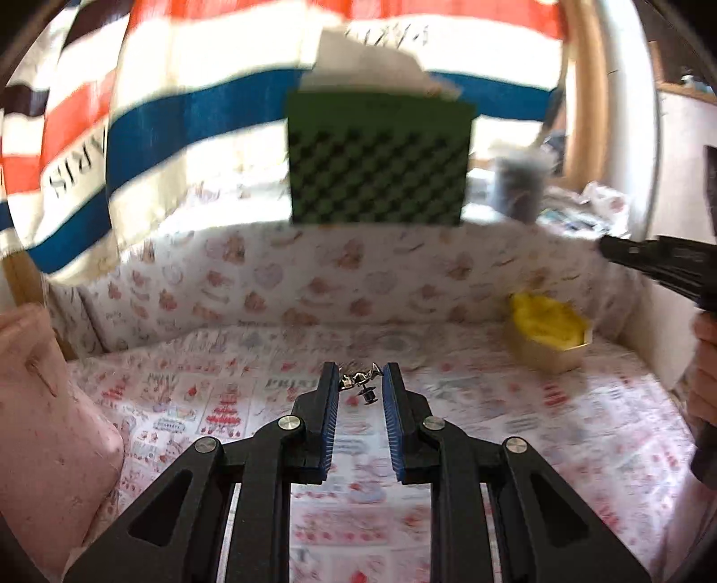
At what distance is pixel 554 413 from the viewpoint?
0.218m

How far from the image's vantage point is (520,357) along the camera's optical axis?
0.286 m

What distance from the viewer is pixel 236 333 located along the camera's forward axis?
0.328 m

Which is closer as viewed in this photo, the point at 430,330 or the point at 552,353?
the point at 552,353

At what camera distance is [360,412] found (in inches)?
9.41

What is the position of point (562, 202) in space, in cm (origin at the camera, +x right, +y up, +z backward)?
(36.7, 17.3, -36.7)

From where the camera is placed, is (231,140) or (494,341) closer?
(231,140)

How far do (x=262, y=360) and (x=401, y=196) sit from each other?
0.736 ft

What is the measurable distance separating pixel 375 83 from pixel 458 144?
0.309 ft

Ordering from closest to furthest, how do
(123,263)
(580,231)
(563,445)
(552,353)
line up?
(563,445) → (552,353) → (123,263) → (580,231)

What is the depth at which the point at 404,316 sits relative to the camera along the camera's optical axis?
1.148ft

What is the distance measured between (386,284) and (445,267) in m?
0.073

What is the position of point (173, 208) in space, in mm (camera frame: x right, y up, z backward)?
(-161, 80, -193)

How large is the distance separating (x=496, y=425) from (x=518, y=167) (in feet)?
0.950

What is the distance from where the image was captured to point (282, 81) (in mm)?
189

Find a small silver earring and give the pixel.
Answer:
[359,381]

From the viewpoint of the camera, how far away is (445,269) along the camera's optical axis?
31.3 centimetres

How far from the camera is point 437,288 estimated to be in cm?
32.8
